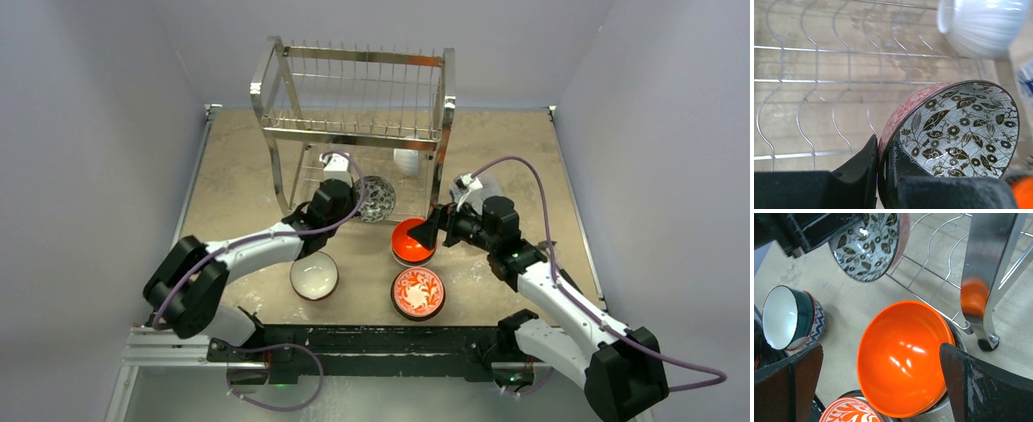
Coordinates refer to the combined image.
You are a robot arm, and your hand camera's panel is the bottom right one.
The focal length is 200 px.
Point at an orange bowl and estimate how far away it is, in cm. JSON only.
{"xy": [905, 355], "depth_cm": 22.3}
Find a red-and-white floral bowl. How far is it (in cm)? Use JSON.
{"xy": [850, 419], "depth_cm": 26.7}
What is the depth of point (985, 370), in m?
0.090
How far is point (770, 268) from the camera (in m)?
0.593
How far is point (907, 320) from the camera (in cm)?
22.1
